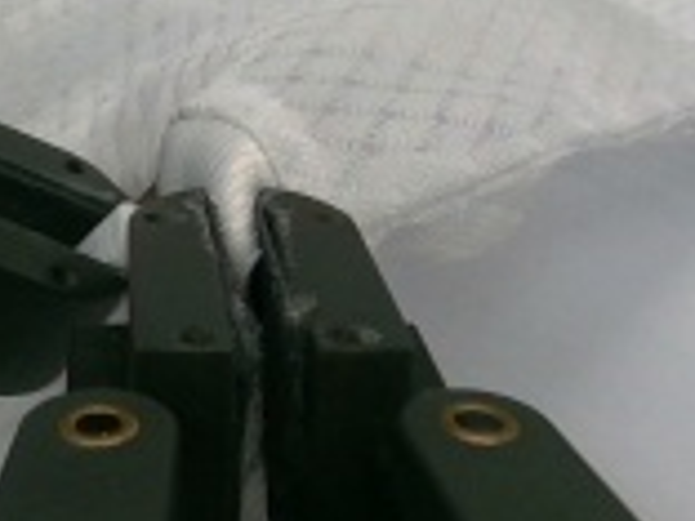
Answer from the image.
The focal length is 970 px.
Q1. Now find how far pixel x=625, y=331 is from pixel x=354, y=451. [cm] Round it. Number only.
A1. 15

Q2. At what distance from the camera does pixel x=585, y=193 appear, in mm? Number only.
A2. 243

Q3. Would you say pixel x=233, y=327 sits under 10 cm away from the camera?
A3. Yes

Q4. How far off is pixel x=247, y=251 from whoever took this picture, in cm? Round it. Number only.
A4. 11

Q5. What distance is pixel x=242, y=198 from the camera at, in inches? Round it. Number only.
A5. 5

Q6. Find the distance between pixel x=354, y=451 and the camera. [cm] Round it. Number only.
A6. 8

